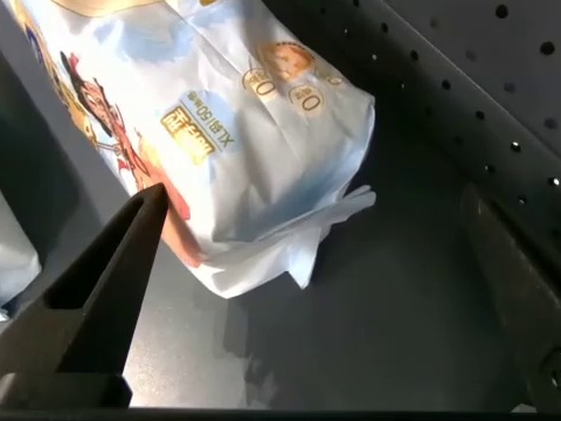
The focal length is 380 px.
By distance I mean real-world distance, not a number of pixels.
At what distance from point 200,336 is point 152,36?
129 mm

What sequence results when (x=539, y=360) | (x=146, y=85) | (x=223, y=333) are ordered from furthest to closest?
(x=223, y=333), (x=146, y=85), (x=539, y=360)

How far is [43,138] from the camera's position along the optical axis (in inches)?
8.56

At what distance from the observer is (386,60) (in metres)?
0.24

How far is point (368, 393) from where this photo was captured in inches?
7.03

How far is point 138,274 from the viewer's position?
4.01 inches

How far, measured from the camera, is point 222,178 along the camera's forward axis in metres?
0.11

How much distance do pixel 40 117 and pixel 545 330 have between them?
0.25 metres

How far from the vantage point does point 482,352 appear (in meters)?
0.19

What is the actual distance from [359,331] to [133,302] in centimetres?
12.3

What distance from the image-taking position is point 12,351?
0.07 metres

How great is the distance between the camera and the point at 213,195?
10.8cm

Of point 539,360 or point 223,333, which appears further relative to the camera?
point 223,333

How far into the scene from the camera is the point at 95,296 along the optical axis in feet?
0.27

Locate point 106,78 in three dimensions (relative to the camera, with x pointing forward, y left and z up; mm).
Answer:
(118, 54, 41)

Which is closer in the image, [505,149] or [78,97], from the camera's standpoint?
[78,97]

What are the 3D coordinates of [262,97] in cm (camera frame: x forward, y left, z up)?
(11.4, 0.6, 3.3)

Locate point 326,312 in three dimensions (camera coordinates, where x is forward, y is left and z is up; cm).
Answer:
(19.0, -2.3, -5.1)

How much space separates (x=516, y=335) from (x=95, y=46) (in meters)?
0.14

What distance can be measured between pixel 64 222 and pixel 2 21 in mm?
154

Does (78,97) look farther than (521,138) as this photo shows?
No

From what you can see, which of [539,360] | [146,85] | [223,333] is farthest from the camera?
[223,333]

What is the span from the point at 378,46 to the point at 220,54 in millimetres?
151
